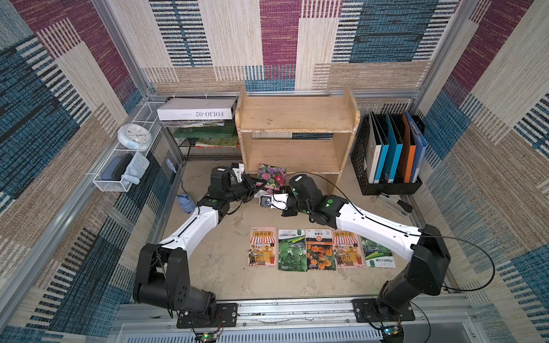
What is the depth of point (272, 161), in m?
0.921
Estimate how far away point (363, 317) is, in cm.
73.5
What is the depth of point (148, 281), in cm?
43.8
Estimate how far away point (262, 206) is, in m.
0.655
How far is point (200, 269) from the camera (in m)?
0.848
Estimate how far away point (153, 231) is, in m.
0.989
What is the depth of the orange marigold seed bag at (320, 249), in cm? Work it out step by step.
True span ≈ 11.8 cm
Opposite edges: (305, 250), (334, 248)
Span in pixels = sqrt((334 - 305)^2 + (250 - 248)^2) = 29 px
Focal length ≈ 220 px
Distance from the camera = focal length * true span / span in pixels = 220 * 11.8 / 29 = 89.5 cm
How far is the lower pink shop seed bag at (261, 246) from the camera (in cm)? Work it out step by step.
True span ≈ 16.6 cm
Opposite edges: (261, 226), (261, 266)
Span in pixels = 266 - 226 = 40 px
Distance from the camera = focal length * true span / span in pixels = 220 * 16.6 / 40 = 91.3 cm
